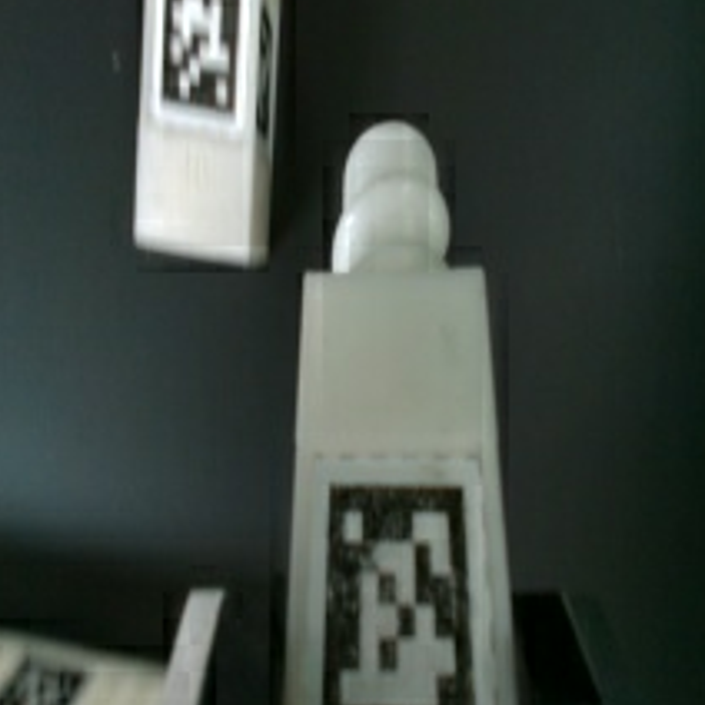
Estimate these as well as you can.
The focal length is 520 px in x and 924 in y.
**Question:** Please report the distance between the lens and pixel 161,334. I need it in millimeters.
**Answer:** 171mm

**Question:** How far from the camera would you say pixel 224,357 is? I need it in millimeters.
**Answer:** 171mm

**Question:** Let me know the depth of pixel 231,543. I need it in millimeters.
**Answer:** 175mm

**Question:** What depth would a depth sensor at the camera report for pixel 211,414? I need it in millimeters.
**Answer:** 173mm

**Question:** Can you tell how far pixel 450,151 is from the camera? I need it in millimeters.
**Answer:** 167mm

